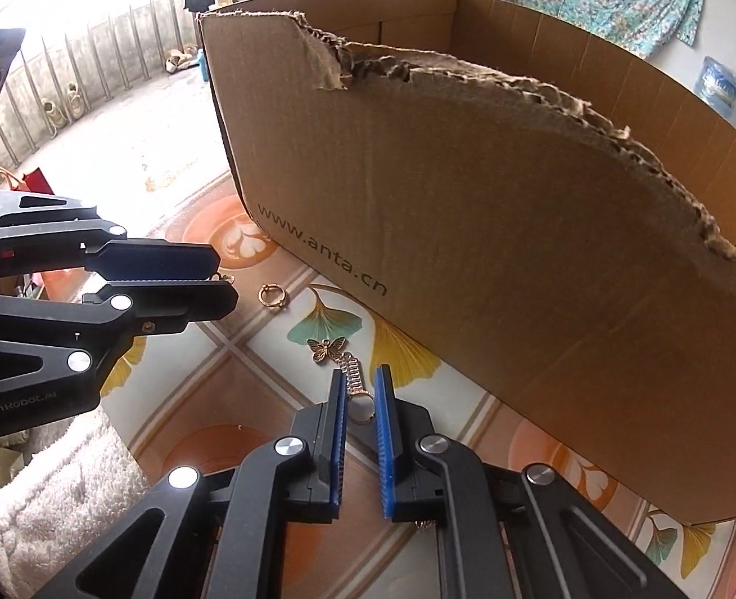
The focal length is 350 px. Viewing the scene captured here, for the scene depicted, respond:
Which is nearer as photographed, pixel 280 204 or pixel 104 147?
pixel 280 204

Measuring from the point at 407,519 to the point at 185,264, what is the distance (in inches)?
4.99

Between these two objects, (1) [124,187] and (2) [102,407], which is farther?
(1) [124,187]

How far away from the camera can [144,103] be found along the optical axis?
1.34 m

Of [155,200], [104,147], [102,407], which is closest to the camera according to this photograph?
[102,407]

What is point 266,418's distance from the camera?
122mm

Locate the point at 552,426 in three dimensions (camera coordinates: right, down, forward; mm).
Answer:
(73, 50, 116)

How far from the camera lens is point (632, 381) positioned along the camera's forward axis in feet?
0.24

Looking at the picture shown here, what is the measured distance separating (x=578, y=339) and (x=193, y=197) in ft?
0.69

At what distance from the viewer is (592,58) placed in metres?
0.16

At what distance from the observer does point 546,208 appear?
0.06 meters

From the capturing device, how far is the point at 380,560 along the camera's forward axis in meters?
0.10

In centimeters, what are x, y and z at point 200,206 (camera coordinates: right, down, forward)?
(-10.0, -5.5, 18.4)

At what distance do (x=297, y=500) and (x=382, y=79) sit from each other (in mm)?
94

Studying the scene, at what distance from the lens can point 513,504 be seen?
0.203 feet

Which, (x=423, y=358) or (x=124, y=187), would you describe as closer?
(x=423, y=358)

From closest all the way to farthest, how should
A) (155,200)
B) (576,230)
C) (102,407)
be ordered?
1. (576,230)
2. (102,407)
3. (155,200)

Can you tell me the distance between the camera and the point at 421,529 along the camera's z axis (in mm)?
102

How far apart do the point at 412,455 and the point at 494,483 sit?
0.02 meters

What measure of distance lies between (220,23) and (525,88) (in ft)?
0.32

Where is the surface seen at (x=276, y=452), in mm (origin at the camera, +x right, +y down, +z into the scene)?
(-21, 36, 75)

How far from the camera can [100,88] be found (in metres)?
1.37

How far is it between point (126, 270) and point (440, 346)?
131 mm
